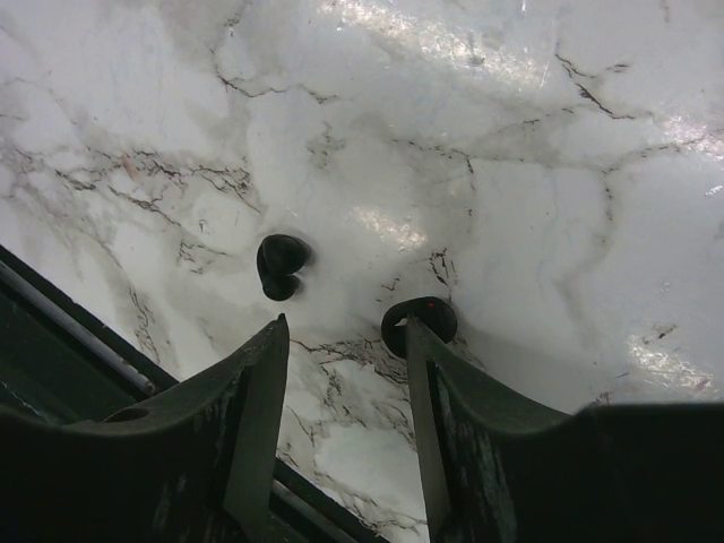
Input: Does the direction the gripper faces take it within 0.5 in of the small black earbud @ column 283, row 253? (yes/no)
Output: no
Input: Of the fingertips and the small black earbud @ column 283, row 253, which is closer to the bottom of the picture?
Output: the fingertips
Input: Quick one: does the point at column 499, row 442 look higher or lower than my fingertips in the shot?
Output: lower
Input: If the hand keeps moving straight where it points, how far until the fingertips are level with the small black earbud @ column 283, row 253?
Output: approximately 35 mm
